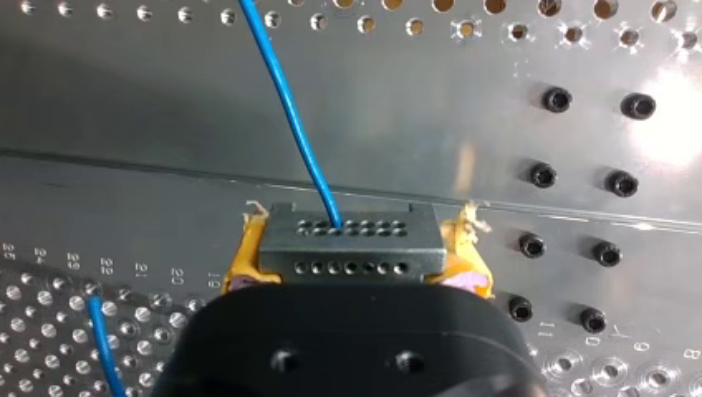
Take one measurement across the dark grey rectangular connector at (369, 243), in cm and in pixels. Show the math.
Actual size ≈ 4.2 cm
Endpoints: (262, 243), (441, 243)
Size in the image = 441 − 262 = 179 px
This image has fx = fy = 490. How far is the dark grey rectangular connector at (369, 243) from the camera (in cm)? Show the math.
Distance from the camera = focal length × actual size / size in the image = 490 × 4.2 / 179 = 11.5 cm
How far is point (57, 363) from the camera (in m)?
0.286
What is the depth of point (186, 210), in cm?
24.3
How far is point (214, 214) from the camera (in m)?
0.241
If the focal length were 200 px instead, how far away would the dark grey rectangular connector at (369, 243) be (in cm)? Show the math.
Distance from the camera = focal length × actual size / size in the image = 200 × 4.2 / 179 = 4.7 cm
